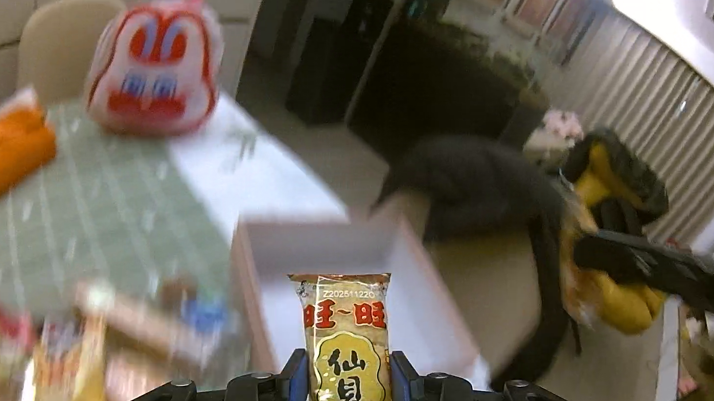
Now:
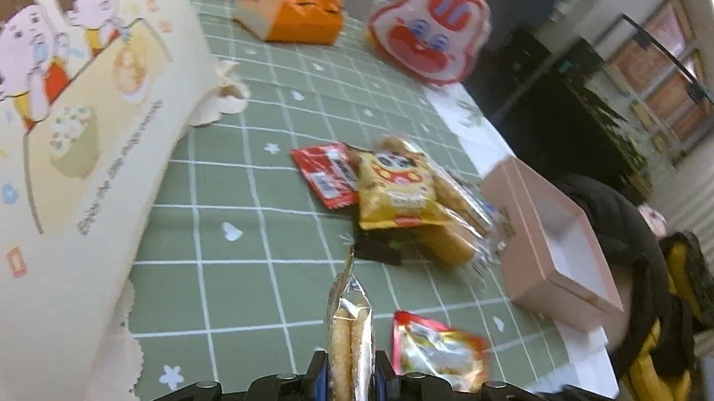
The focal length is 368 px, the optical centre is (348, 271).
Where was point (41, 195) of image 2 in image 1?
out of view
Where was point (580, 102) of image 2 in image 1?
[440, 40]
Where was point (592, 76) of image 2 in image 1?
[446, 7]
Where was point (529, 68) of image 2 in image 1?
[378, 25]
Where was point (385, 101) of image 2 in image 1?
[101, 212]
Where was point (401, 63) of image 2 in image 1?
[138, 131]
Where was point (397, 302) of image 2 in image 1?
out of view
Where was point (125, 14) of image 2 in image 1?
out of view
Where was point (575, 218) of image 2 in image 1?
[396, 234]
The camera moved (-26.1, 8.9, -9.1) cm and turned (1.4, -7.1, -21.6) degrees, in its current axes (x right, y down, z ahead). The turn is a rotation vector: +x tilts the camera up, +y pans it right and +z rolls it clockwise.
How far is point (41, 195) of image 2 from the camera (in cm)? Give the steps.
Same point in image 1: out of view, so can't triangulate
Estimated depth ≈ 11.3 cm
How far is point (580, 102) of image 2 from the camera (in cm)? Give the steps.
Same point in image 1: (440, 40)
Lens distortion: too large to triangulate
Estimated depth ≈ 175.4 cm
